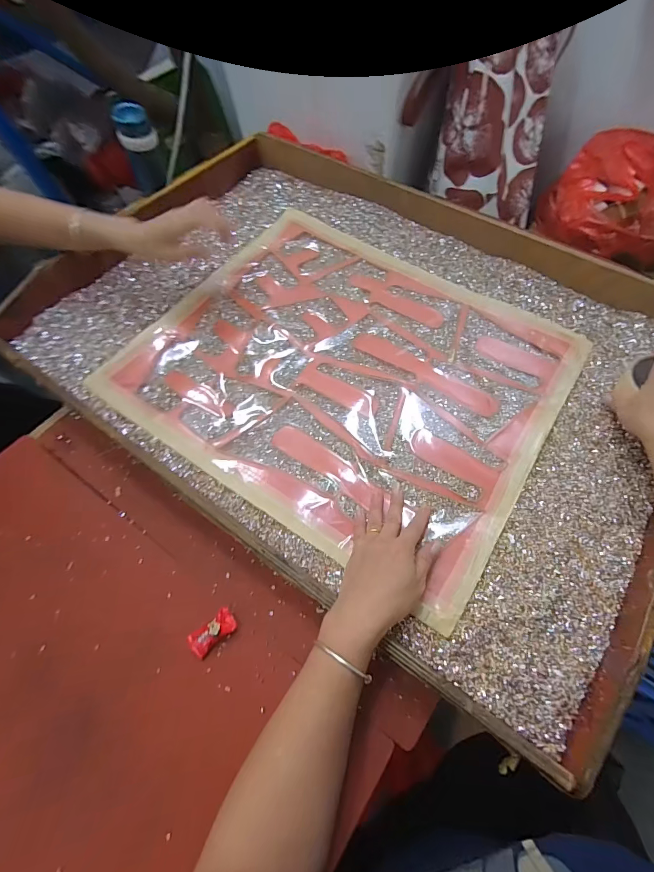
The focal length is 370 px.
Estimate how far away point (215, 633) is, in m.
0.382
